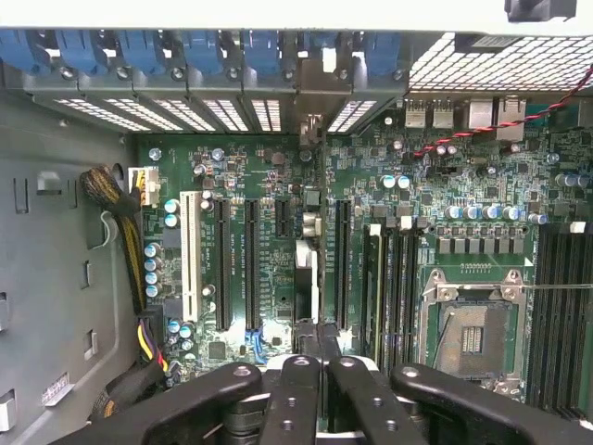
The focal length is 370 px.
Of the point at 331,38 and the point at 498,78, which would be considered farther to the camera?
the point at 498,78

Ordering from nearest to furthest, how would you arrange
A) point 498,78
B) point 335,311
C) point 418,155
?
point 498,78, point 418,155, point 335,311

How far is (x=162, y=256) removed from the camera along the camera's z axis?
245 mm

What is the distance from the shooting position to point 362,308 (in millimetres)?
253

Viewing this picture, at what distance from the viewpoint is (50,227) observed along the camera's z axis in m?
0.161

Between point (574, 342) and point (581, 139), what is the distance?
5.68 inches

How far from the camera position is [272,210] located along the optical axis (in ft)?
0.810

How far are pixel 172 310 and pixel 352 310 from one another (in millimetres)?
123

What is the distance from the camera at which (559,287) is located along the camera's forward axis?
0.839 feet

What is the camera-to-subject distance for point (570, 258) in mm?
252

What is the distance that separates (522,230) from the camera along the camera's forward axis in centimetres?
25.2

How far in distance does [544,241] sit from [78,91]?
0.287m

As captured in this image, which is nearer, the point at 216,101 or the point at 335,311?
the point at 216,101

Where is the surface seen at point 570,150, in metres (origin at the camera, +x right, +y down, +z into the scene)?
(0.189, -0.053, 0.248)

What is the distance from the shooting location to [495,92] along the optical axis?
0.669 ft

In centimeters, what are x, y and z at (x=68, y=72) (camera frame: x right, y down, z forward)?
(-8.2, -5.5, 13.0)

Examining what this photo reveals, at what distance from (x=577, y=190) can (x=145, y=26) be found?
0.931ft

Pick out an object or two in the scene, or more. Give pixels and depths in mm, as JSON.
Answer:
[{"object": "motherboard", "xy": [278, 250], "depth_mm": 249}]
